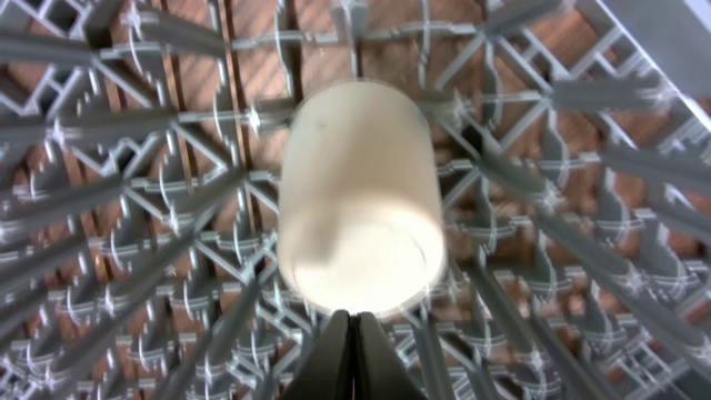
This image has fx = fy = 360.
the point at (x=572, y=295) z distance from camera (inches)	9.7
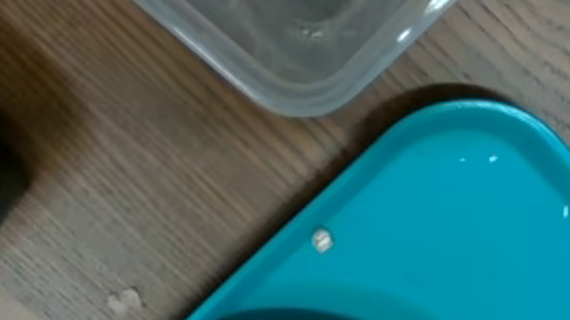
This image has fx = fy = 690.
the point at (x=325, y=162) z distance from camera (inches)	11.5
